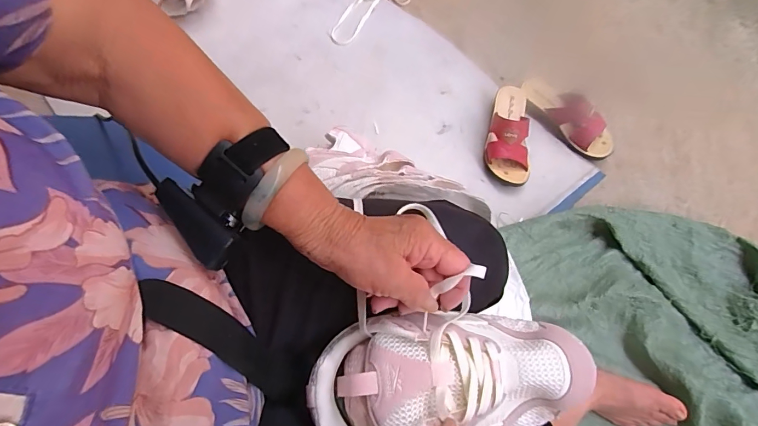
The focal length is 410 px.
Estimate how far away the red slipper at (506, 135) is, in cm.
82.6
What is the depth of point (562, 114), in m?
0.821
